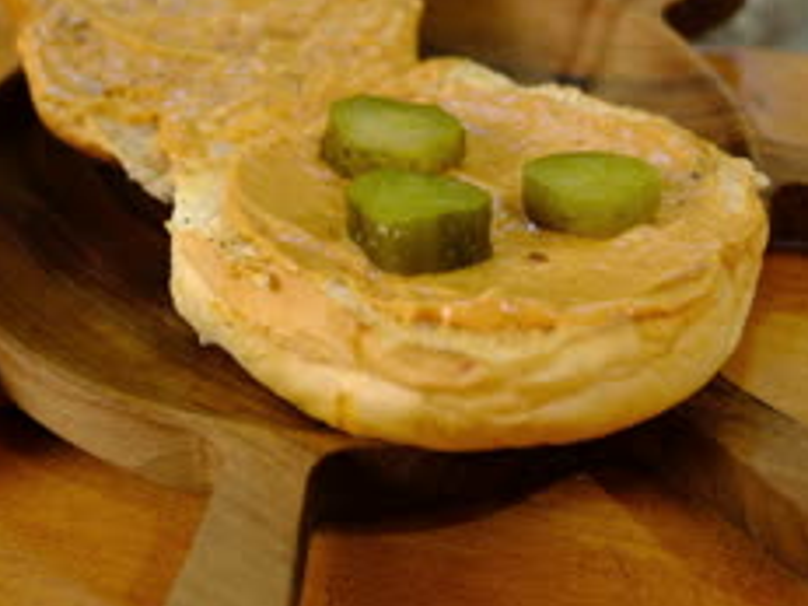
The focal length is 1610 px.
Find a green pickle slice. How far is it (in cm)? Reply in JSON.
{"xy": [390, 138], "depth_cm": 29.8}
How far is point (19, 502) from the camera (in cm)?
29.1
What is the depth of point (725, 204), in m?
0.29
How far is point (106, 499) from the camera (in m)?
0.29
